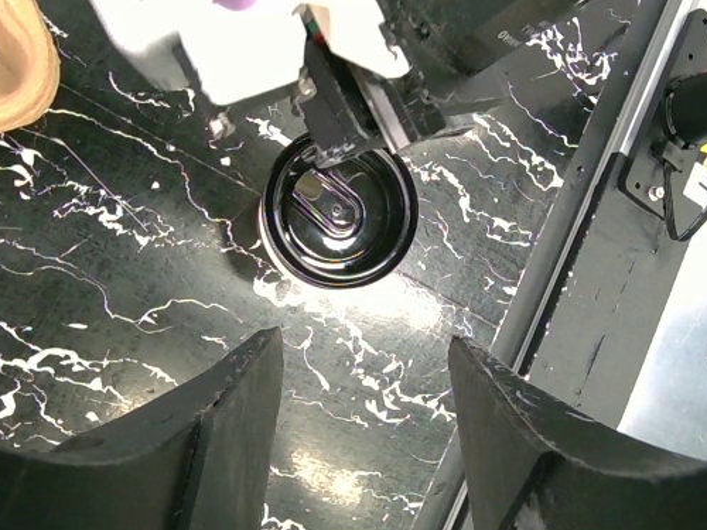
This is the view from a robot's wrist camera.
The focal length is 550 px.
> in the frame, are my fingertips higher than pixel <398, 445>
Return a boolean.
True
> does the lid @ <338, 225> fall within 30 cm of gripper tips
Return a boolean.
True
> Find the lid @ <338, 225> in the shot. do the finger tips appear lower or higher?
Lower
